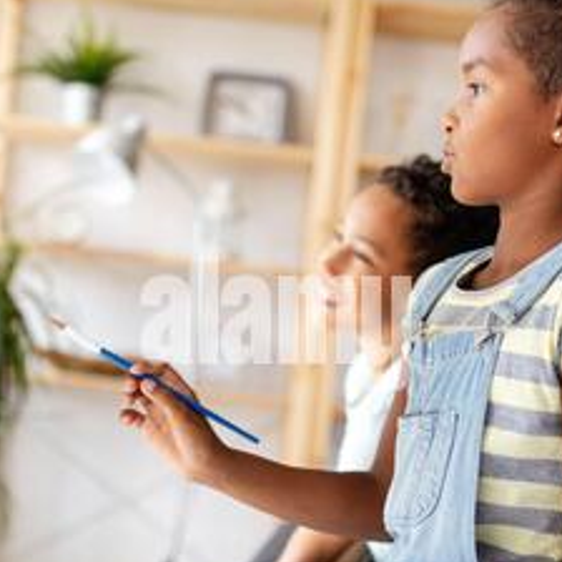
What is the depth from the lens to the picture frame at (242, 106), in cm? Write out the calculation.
Opposite edges: (202, 104), (296, 104)
Real size across the line of sight ~ 25.7 cm
Apparent size = 296 - 202 = 94 px
Focal length ~ 1220 px
Depth = focal length * real size / apparent size = 1220 * 25.7 / 94 = 333.6 cm
